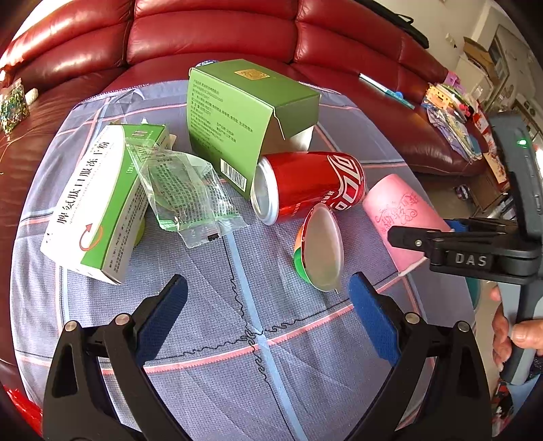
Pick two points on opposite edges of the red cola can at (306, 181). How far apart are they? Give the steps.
Actual size ≈ 4.3 cm
Edges: (300, 151), (311, 206)
Size in the image = √((311 - 300)² + (206 - 151)²) = 56 px
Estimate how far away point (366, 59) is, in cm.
75.5
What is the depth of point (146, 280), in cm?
13.2
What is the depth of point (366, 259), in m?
0.184
